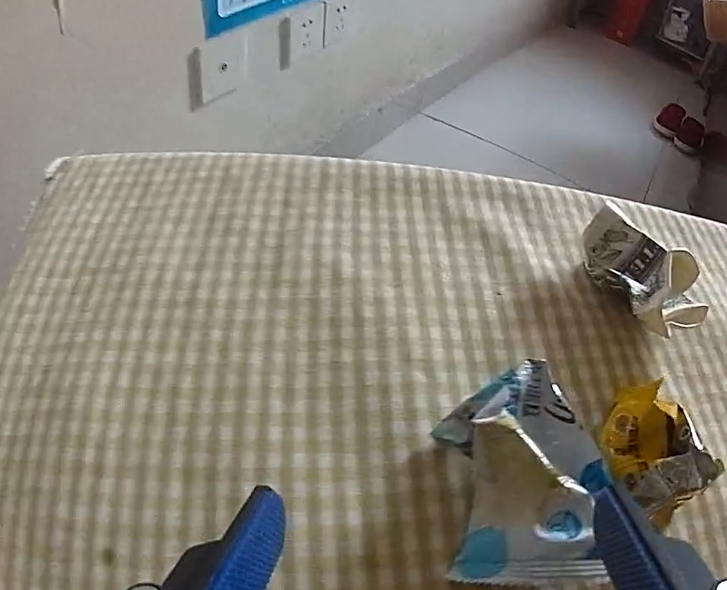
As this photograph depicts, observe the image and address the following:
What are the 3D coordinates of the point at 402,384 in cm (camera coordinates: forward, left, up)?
(22.0, -1.7, -3.9)

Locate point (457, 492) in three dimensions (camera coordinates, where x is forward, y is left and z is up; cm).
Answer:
(18.9, -3.6, -7.7)

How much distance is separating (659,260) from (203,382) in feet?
0.784

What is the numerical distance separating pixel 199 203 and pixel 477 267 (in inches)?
6.43

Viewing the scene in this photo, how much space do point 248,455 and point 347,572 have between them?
0.061 m

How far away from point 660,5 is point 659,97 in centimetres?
67.2

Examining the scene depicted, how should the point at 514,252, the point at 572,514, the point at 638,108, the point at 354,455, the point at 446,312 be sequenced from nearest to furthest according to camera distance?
the point at 572,514, the point at 354,455, the point at 446,312, the point at 514,252, the point at 638,108

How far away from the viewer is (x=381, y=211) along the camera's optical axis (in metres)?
0.294

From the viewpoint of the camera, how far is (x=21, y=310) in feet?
0.767

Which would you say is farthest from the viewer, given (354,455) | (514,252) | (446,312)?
(514,252)

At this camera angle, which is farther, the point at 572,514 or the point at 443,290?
the point at 443,290

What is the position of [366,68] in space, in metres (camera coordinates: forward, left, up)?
(0.961, 0.006, 0.454)

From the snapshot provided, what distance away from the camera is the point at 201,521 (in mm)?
176

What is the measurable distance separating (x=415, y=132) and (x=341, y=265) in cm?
100.3

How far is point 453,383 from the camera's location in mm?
223

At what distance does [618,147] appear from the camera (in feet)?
4.193

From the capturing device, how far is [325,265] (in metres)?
0.263

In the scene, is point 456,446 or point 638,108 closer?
point 456,446

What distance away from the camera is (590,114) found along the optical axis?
54.54 inches

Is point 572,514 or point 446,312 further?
point 446,312

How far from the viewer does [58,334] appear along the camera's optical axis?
22.7 cm

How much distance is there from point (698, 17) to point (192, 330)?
97.60 inches

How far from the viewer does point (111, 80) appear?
505 mm
